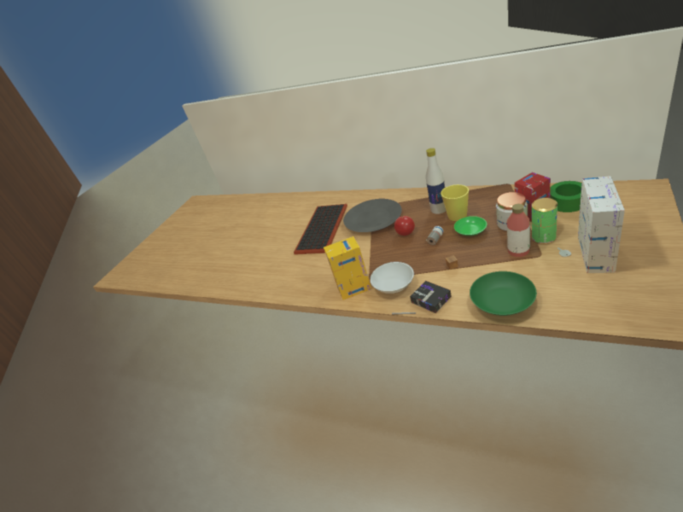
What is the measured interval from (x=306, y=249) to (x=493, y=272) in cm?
64.9

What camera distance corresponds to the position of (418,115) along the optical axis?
1.774 m

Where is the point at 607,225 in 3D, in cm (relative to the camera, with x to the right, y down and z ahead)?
(64.3, -7.3, 106.4)

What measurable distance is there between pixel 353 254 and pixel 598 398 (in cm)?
114.4

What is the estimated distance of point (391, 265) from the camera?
4.425ft

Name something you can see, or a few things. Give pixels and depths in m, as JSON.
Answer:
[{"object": "bowl", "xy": [503, 293], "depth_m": 1.179}, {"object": "bottle", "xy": [518, 232], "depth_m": 1.224}, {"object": "box", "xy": [600, 224], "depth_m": 1.067}]

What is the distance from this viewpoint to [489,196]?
155.6 cm

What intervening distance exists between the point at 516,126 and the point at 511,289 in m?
0.784

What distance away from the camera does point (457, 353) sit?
1.965 metres

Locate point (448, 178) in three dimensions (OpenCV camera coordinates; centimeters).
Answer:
(46.5, -33.5, 190.8)

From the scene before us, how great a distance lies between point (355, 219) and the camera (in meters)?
1.650

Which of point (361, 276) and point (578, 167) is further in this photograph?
point (578, 167)

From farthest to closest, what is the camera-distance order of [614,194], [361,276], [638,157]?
1. [638,157]
2. [361,276]
3. [614,194]

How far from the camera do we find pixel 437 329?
2102 millimetres

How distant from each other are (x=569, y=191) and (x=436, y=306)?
65.1 centimetres

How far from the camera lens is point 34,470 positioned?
2.048 m

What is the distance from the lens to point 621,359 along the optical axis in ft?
5.722

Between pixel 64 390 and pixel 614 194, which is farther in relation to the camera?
pixel 64 390
